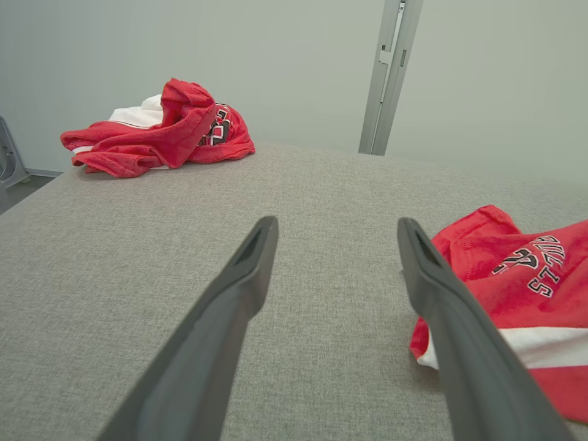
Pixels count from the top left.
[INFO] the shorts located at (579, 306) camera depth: 180 mm
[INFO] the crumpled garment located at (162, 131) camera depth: 341 mm
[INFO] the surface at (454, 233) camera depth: 275 mm
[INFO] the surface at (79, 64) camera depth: 737 mm
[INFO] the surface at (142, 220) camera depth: 293 mm
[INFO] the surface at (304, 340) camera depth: 202 mm
